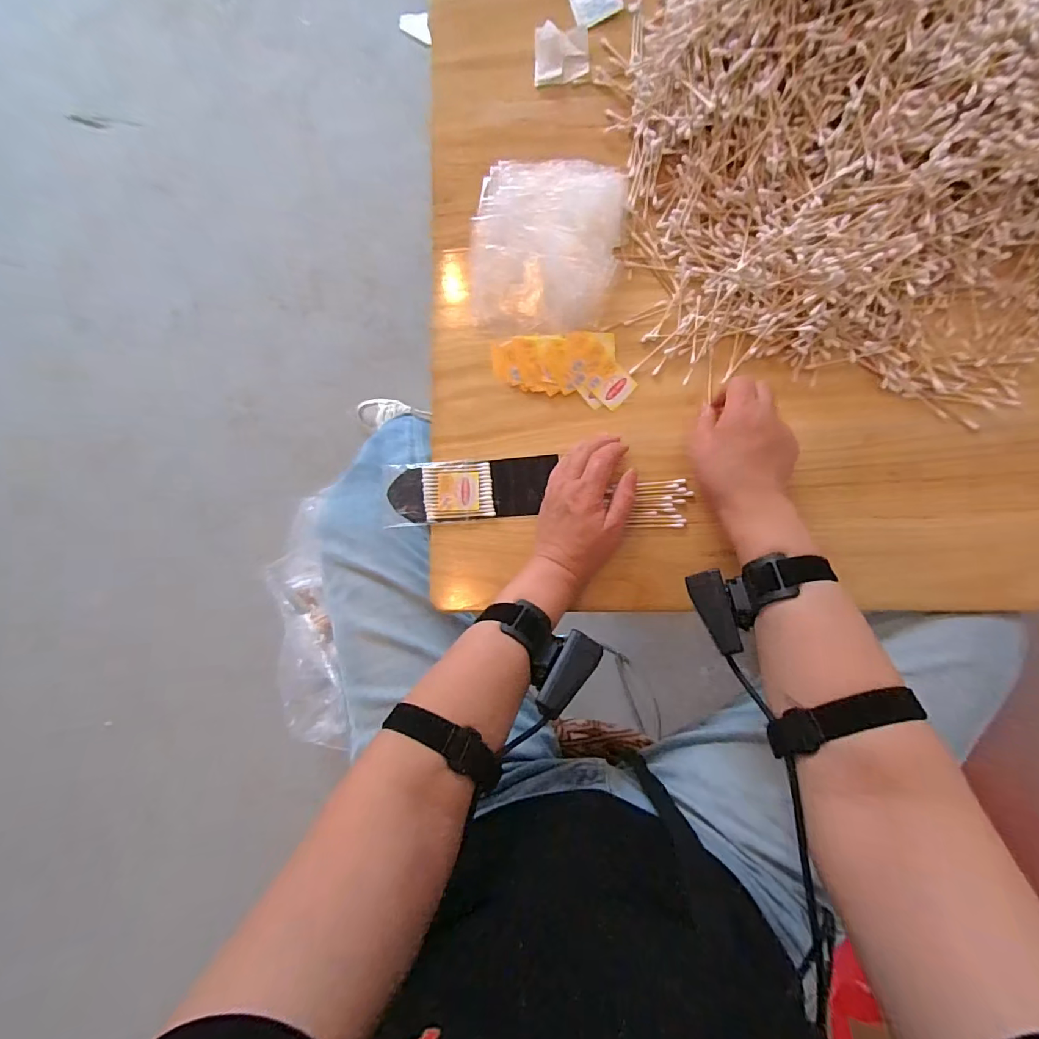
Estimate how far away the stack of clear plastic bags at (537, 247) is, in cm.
48.7
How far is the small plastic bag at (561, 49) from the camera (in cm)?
52.0
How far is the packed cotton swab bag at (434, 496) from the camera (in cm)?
49.9
